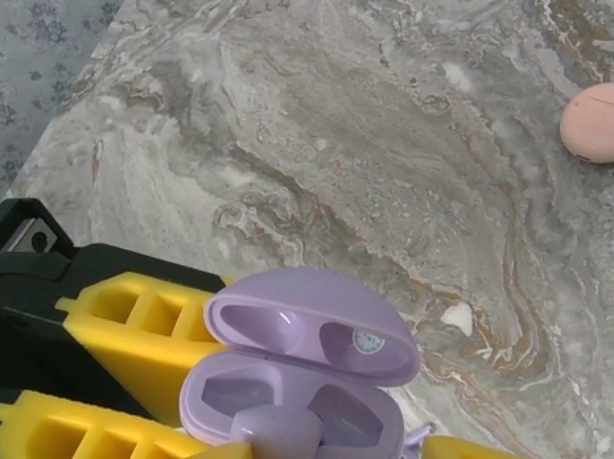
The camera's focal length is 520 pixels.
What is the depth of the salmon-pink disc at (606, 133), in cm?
31.6
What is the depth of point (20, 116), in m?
0.609
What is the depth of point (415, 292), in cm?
34.3
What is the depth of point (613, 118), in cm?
30.0
